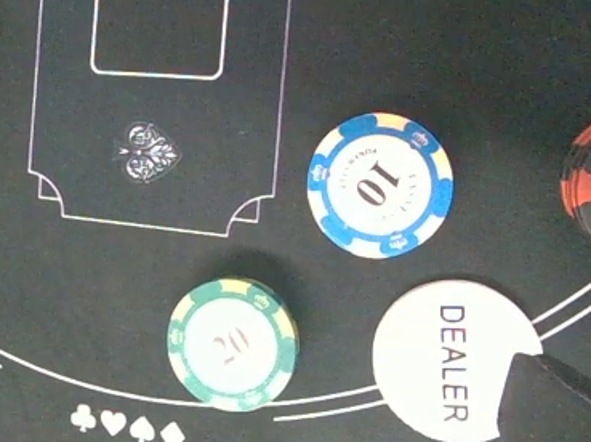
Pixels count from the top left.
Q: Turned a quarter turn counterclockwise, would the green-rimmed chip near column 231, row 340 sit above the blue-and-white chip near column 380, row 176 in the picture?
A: No.
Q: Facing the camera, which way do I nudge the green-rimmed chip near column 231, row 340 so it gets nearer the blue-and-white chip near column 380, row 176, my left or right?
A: Left.
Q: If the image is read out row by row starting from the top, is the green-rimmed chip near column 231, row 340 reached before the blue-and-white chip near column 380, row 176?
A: No.
